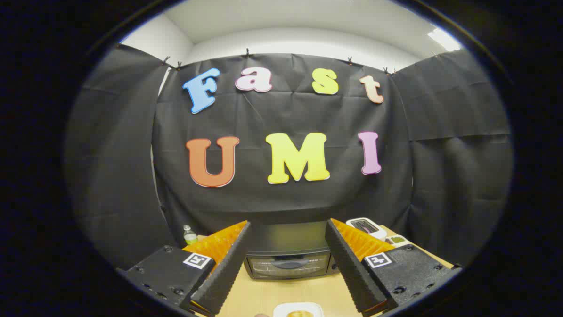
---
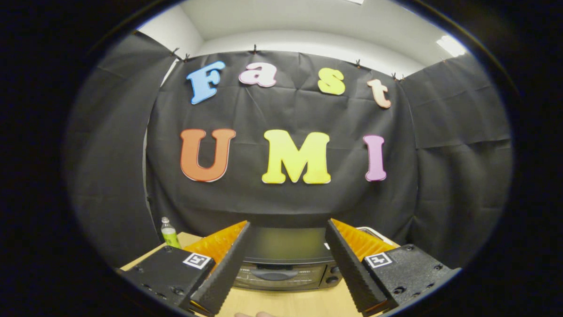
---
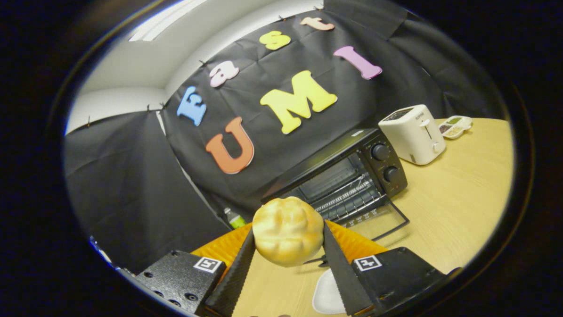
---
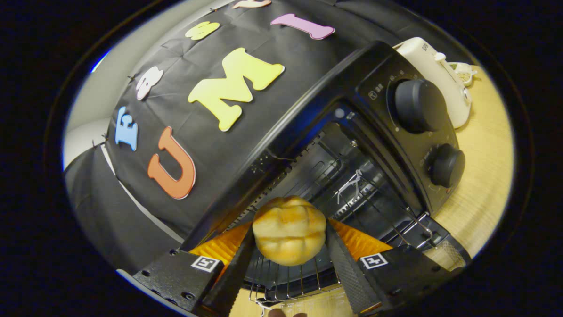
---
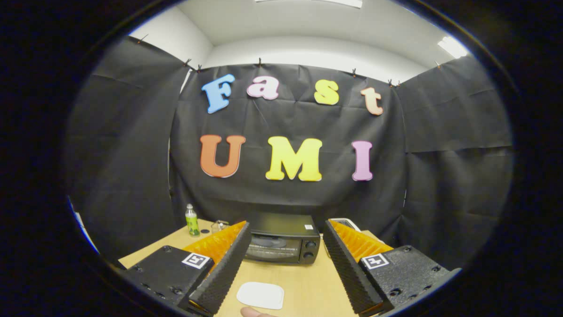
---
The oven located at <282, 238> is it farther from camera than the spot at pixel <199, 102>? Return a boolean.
false

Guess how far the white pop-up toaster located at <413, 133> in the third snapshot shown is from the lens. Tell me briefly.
It's 10.8 in away.

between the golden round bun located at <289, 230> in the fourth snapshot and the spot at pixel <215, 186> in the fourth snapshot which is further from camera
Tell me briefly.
The spot at pixel <215, 186> in the fourth snapshot.

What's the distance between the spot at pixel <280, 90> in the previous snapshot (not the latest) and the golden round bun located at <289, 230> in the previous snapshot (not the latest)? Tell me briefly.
I get 19.0 in.

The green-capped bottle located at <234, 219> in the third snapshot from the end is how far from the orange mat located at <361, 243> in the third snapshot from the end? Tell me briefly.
It's about 21.9 in.

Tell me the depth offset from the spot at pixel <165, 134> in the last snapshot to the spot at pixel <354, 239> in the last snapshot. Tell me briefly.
Something like -29.1 in.

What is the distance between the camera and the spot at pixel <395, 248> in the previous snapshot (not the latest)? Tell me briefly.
2.4 in.

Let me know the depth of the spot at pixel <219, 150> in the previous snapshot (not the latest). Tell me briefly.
Approximately 20.1 in.

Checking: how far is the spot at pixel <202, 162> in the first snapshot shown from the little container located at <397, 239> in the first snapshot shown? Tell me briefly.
The distance is about 45.7 in.

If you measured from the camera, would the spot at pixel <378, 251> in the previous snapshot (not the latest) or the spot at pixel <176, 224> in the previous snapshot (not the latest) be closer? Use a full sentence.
That's the spot at pixel <378, 251> in the previous snapshot (not the latest).

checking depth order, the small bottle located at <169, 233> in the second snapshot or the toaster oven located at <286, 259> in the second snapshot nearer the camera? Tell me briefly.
Going with the toaster oven.

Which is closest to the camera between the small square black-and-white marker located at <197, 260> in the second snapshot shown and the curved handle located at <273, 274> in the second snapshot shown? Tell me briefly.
The small square black-and-white marker.

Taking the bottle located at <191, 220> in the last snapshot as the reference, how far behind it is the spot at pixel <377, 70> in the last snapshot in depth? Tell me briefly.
I'd say 18.9 in.

